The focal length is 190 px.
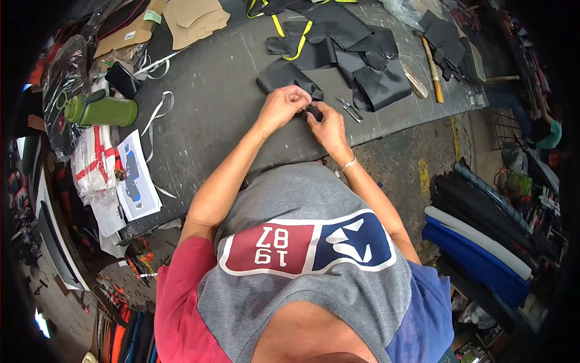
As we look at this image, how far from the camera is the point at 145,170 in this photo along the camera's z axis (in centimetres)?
45.8

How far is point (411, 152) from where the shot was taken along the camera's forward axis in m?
1.476

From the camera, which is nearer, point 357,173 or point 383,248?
point 383,248

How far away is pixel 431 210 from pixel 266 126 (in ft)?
6.595

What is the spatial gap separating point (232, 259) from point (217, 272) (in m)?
0.030

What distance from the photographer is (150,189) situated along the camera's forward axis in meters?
0.473

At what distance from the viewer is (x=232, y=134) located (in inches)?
18.78

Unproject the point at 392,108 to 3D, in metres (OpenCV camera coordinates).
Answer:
(0.318, -0.261, 0.493)

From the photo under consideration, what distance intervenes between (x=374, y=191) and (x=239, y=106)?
40.6 centimetres

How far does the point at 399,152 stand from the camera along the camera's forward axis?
56.55 inches

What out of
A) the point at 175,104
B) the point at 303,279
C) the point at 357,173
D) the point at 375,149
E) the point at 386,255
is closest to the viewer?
the point at 303,279

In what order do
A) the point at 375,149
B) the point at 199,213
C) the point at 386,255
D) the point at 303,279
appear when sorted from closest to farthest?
the point at 303,279
the point at 386,255
the point at 199,213
the point at 375,149

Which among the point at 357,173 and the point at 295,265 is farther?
the point at 357,173

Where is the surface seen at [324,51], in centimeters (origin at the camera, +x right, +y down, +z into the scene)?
(8.8, -39.8, 42.1)

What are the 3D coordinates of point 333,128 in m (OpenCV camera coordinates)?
(0.089, -0.136, 0.390)

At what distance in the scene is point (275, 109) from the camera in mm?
343

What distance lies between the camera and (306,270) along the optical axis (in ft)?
0.730

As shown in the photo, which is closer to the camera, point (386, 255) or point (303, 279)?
point (303, 279)

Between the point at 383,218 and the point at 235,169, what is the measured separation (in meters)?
0.320

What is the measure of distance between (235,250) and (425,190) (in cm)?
201.8

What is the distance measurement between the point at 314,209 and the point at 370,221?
93 mm

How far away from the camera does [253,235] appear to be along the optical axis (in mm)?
266

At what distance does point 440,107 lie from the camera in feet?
1.657
